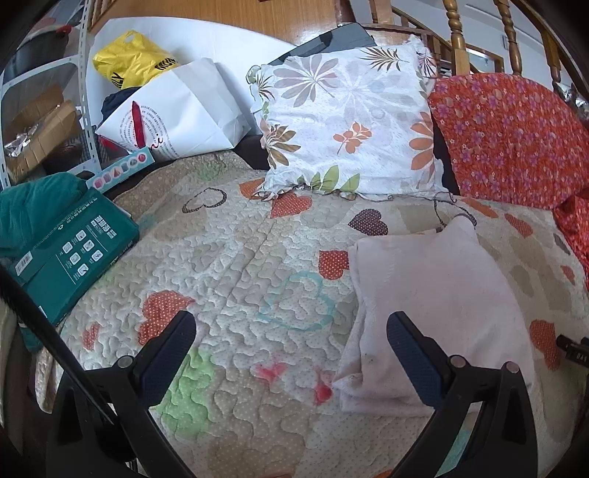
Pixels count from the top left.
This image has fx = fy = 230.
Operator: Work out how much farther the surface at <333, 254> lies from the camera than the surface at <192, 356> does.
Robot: roughly 13.1 centimeters
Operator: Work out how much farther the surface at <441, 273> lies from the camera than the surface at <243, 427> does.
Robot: roughly 6.1 centimeters
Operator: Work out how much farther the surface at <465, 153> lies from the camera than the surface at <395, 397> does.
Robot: roughly 28.3 centimeters
